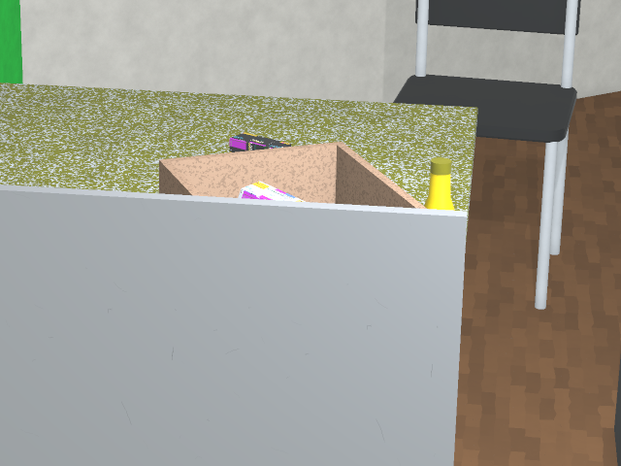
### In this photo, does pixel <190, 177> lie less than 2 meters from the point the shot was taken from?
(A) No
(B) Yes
A

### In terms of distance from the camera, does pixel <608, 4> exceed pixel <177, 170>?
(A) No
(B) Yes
B

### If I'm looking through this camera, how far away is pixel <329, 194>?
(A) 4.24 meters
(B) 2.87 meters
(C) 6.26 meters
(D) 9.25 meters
B

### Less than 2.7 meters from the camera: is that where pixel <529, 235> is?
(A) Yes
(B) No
B

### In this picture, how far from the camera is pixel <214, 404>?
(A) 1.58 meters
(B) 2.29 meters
B

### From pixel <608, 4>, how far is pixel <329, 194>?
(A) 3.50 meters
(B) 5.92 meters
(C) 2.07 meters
A

